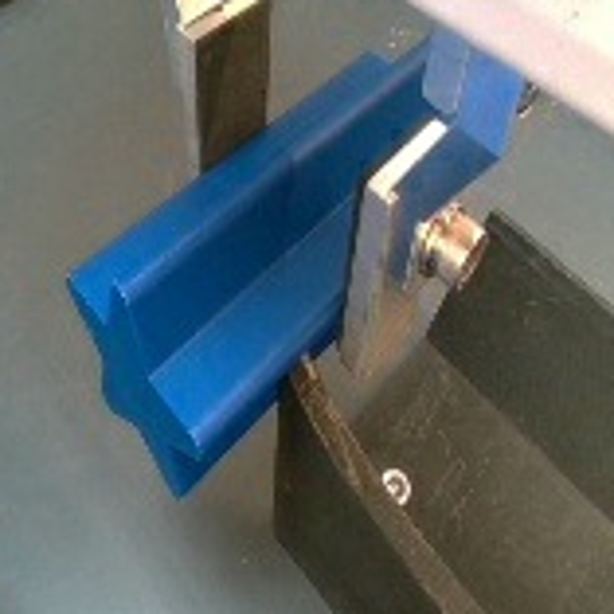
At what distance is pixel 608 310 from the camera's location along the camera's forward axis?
196 mm

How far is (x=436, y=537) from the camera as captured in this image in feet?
0.620

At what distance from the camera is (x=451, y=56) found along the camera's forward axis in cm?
10.9

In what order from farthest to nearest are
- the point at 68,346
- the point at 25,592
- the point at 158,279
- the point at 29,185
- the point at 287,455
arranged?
1. the point at 29,185
2. the point at 68,346
3. the point at 25,592
4. the point at 287,455
5. the point at 158,279

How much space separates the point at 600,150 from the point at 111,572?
24.5 cm

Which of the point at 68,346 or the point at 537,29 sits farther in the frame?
the point at 68,346

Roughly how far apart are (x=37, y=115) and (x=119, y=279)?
7.59 inches

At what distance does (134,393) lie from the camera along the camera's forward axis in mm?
129

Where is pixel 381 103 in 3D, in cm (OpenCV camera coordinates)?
(1.8, -3.8, 16.0)

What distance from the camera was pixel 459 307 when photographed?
21.8 cm

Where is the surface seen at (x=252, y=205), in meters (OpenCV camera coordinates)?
(-0.012, -0.016, 0.134)

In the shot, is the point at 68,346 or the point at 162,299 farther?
the point at 68,346

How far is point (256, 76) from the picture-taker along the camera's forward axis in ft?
0.494

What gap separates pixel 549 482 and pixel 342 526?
8.7cm

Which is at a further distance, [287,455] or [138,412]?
[287,455]

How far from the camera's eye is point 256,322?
0.133 metres

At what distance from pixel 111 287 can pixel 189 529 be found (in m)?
0.093

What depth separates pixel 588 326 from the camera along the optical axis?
0.199 m

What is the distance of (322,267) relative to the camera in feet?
0.470

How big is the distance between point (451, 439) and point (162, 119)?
0.547 ft

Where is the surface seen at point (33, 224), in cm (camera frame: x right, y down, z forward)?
(-11.3, -2.5, 24.6)

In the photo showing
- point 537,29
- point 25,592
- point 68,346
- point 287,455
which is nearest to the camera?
point 537,29

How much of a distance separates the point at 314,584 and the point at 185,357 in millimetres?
85
